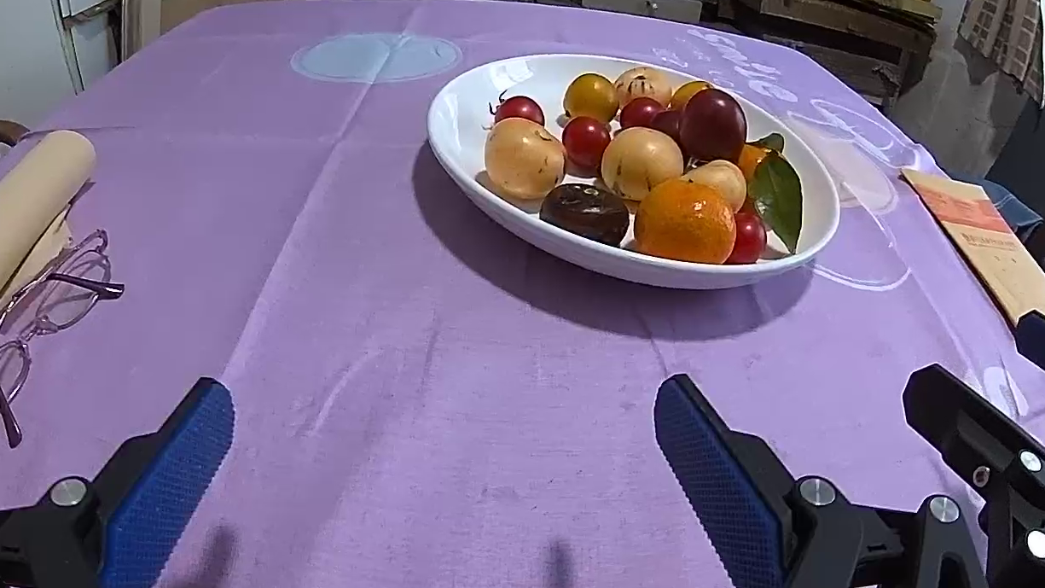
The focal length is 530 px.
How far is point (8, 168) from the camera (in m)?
0.320
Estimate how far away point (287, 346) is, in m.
0.206
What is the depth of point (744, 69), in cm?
53.7
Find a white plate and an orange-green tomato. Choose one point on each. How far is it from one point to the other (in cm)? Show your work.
White plate: at (459, 114), depth: about 32.1 cm
Orange-green tomato: at (592, 96), depth: about 33.4 cm
Gap across the image: about 9.2 cm
Depth gap = 33.4 - 32.1 = 1.3 cm
Total distance = sqrt(gap across the image^2 + depth gap^2) = sqrt(9.2^2 + 1.3^2) = 9.3 cm
